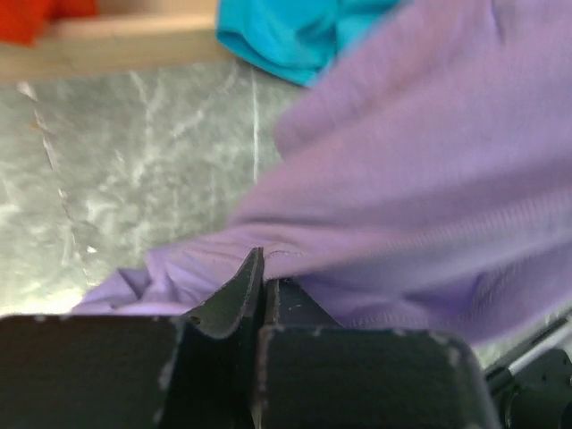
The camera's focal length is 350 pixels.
### Which one is less deep in the scene, the spot at pixel (206, 315) or the spot at pixel (37, 196)?
the spot at pixel (206, 315)

### Is the spot at pixel (131, 136) more in the foreground than the spot at pixel (18, 246)?
no

### depth from camera for the spot at pixel (16, 214)
about 0.282 m

### Is the spot at pixel (163, 331) farther from the camera than the spot at pixel (42, 63), or is it the other way around?
the spot at pixel (42, 63)

